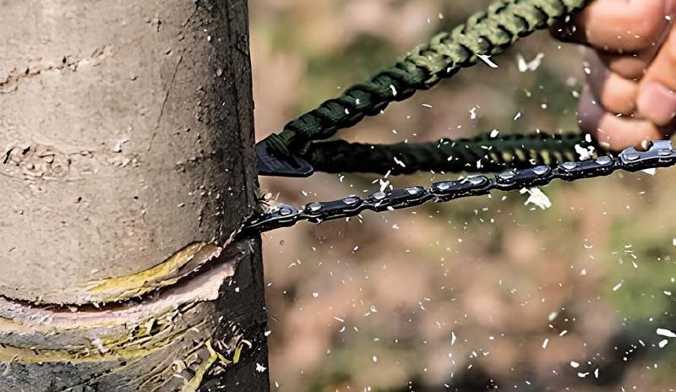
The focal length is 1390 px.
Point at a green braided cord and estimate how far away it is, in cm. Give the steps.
Location: (447, 155)
Opposite edges: (308, 158), (594, 145)
Apparent size = √((594 − 308)² + (158 − 145)²) = 286 px
Physical size ≈ 12.3 cm
Depth = focal length × physical size / apparent size = 1390 × 12.3 / 286 = 59.8 cm
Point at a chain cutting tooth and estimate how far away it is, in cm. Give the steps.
Location: (333, 209)
Opposite edges: (302, 215), (364, 204)
Apparent size = √((364 − 302)² + (215 − 204)²) = 63 px
Physical size ≈ 2.0 cm
Depth = focal length × physical size / apparent size = 1390 × 2.0 / 63 = 44.1 cm
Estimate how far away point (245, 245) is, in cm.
42.0
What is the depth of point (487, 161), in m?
0.602
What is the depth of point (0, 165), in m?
0.387
